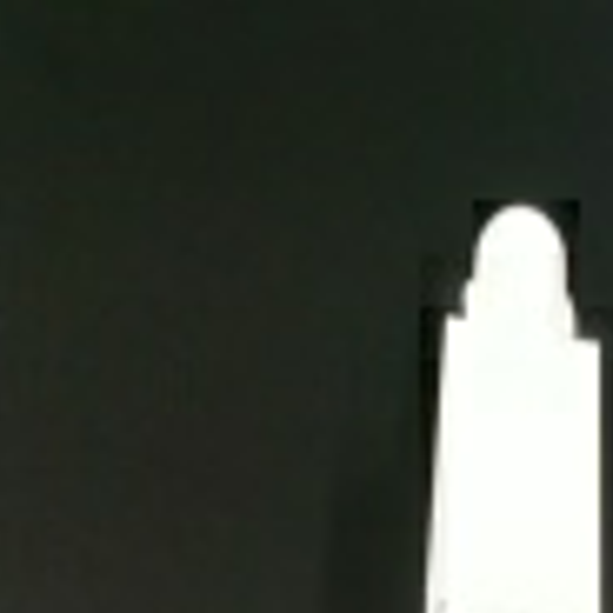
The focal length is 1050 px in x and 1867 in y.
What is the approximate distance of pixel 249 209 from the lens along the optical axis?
260 millimetres

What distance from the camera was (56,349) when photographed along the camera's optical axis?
24.5 cm

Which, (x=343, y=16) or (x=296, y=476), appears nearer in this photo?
(x=296, y=476)

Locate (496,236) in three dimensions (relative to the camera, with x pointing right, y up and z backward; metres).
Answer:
(0.039, 0.008, -0.216)

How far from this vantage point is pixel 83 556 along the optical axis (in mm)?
222

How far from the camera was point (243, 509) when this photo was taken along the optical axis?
8.84 inches

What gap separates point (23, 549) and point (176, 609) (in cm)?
3.2

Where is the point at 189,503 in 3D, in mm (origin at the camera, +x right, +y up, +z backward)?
(-24, -23, -226)

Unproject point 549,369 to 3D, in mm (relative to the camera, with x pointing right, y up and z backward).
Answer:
(45, -7, -194)

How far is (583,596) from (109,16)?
0.17 meters

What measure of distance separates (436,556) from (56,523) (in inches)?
3.39

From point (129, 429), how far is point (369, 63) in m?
0.09

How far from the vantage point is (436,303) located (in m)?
0.24

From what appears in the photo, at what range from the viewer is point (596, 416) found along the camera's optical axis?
189 millimetres

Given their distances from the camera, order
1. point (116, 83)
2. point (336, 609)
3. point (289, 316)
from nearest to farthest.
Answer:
point (336, 609) → point (289, 316) → point (116, 83)

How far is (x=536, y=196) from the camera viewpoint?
0.26 meters

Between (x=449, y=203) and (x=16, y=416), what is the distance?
0.10 meters

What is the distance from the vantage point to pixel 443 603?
6.90 inches

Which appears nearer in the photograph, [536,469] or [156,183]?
[536,469]

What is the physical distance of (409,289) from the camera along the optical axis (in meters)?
0.25

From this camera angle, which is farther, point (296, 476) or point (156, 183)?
point (156, 183)

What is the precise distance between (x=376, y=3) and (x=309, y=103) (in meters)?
0.03

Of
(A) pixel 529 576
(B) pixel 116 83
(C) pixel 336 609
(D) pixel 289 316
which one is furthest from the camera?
(B) pixel 116 83
